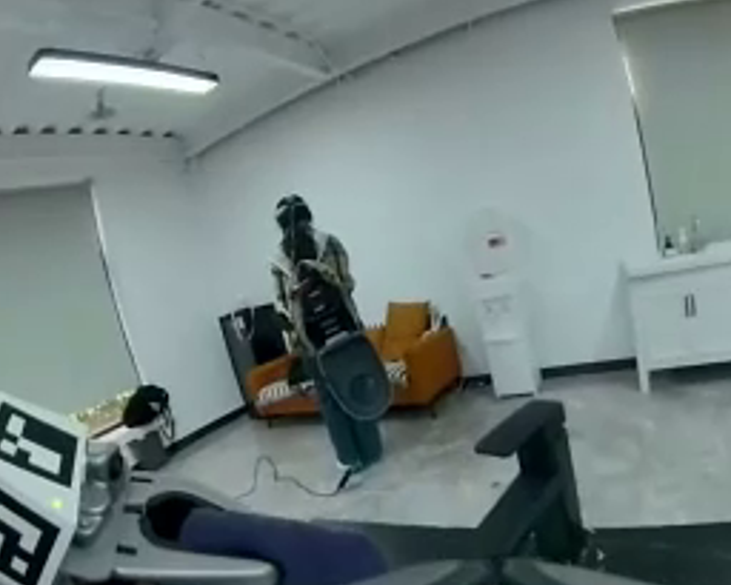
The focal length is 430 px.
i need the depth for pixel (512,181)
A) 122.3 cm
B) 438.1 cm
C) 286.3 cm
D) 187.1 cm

C

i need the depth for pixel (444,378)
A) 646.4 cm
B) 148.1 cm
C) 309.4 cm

C

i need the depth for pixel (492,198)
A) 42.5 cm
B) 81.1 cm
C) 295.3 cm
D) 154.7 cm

C

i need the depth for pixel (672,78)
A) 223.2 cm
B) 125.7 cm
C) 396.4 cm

A

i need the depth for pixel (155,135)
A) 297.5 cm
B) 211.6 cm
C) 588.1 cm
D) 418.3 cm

D

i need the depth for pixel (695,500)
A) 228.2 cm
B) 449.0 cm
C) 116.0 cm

C

